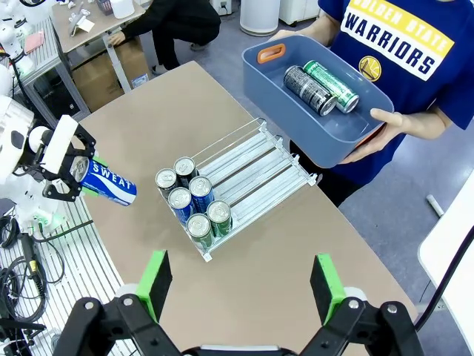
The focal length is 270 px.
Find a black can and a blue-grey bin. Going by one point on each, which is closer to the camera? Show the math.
Black can: pixel (185, 167), depth ~ 63.2 cm
Blue-grey bin: pixel (328, 137), depth ~ 42.6 cm
Compare the depths: 42.6 < 63.2
Closer to the camera: blue-grey bin
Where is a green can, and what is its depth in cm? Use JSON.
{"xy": [348, 99], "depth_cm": 48.3}
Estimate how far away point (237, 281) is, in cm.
63.5
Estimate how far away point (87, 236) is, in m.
0.811
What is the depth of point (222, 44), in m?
2.330
